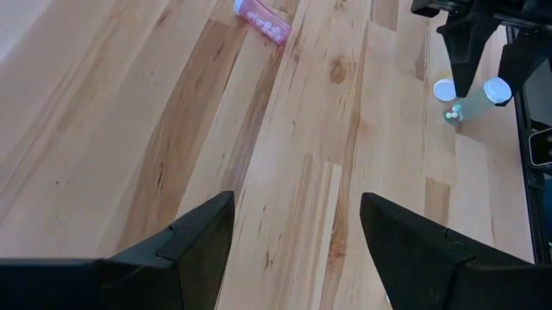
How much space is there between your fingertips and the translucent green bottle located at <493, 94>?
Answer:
Close to 28.2 cm.
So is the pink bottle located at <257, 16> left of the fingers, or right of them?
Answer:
My answer: left.
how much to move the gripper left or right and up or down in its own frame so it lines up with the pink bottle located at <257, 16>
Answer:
In the end effector's frame, pointing the fingers straight at the pink bottle located at <257, 16> calls for a shift of 3.3 cm left and 9.6 cm up.
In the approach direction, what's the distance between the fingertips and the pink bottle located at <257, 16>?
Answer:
The pink bottle located at <257, 16> is 23.9 cm ahead.
